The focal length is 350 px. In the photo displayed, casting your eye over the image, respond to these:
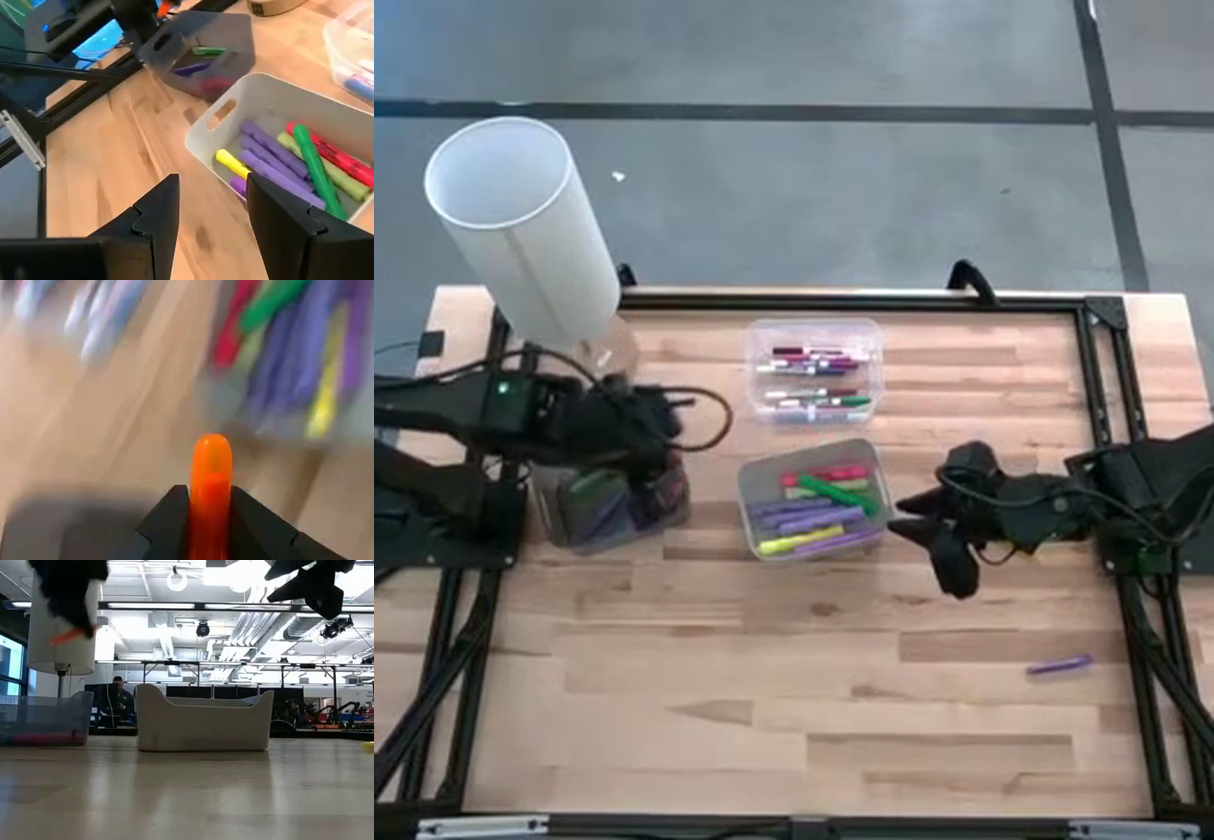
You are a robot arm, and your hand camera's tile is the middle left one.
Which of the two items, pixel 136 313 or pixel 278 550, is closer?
pixel 278 550

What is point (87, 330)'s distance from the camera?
331 mm

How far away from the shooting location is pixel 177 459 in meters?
0.305

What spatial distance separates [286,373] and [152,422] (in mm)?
125

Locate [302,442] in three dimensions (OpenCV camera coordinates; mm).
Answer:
(101, 21, 307)

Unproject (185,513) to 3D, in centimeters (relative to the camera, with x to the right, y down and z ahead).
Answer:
(0.0, 2.3, 8.4)

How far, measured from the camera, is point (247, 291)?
33.1cm

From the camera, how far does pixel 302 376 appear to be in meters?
0.301

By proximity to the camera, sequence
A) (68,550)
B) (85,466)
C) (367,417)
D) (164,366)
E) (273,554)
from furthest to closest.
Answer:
1. (164,366)
2. (85,466)
3. (68,550)
4. (367,417)
5. (273,554)

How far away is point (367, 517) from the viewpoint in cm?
29.2

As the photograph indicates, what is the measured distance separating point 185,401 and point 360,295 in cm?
18.5

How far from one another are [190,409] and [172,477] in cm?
6.4

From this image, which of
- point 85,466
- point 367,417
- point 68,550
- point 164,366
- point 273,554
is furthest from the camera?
point 164,366

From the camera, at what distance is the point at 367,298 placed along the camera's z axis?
0.324 meters

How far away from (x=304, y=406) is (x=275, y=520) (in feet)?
0.784

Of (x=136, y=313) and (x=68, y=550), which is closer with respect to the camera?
(x=68, y=550)

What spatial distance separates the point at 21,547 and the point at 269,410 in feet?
0.720

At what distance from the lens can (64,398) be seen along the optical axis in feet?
1.051

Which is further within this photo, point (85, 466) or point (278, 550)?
point (85, 466)

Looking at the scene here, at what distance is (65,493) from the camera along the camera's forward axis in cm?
29.4

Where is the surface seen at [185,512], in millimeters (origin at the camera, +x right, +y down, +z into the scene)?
(0, 23, 84)

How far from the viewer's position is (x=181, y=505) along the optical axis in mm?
89

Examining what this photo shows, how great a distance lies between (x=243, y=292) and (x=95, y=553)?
265mm
